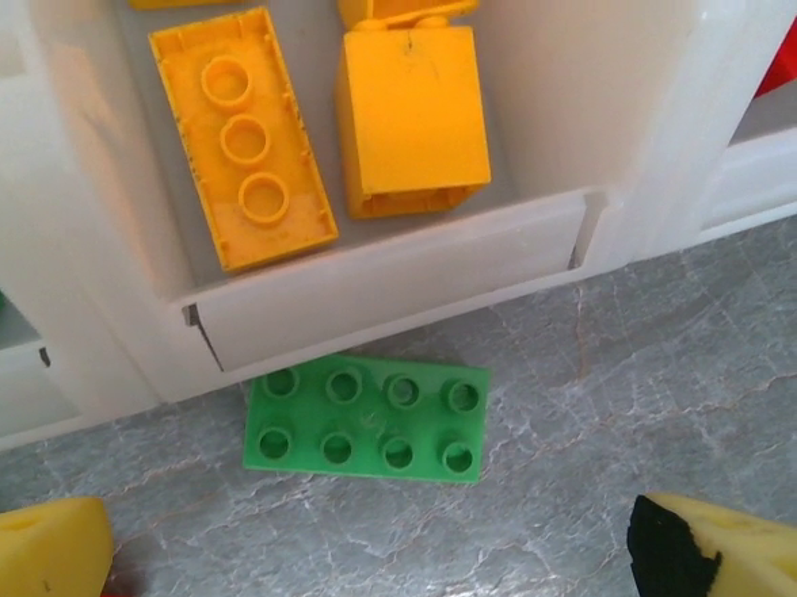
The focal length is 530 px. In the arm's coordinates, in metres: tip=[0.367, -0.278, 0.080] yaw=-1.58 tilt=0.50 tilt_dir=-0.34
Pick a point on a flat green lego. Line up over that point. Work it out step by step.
Flat green lego: at (363, 420)
Spot straight below the gripper: (334, 463)
Offset right in the picture ≈ 0.008 m
Offset up in the picture ≈ 0.011 m
Picture right, in the arm's axes = (cos(yaw), sin(yaw)) = (cos(-1.58), sin(-1.58)) = (-0.009, -1.000)
Picture up, in the arm's axes = (-sin(yaw), cos(yaw)) = (1.000, -0.009)
Move = offset right × picture right + offset up × picture up = 0.008 × (-0.009, -1.000) + 0.011 × (1.000, -0.009) = (0.011, -0.008) m
Target = tip + move = (0.367, -0.278) + (0.011, -0.008) = (0.378, -0.286) m
Distance to move = √(0.011² + (-0.008)²) = 0.014 m
Lined up before moving (within 0.02 m)? 0.014 < 0.02, so yes
